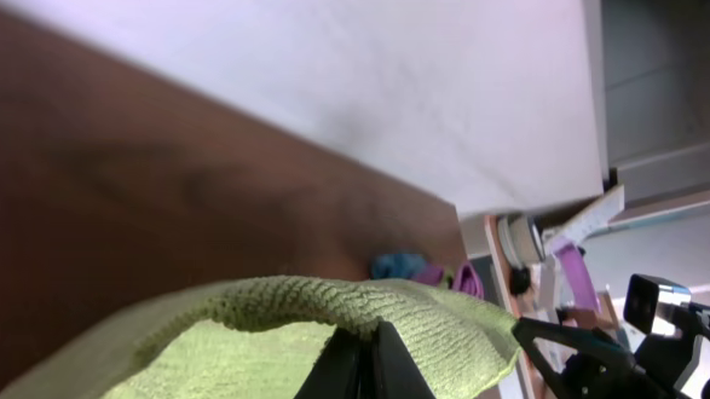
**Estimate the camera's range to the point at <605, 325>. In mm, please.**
Estimated at 1742 mm.

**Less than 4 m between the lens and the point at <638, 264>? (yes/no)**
yes

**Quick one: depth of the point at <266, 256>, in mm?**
412 mm, roughly.

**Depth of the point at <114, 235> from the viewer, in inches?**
The depth is 11.3 in.

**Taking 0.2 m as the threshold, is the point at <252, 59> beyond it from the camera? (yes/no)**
yes

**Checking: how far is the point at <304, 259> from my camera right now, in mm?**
It's about 463 mm away.

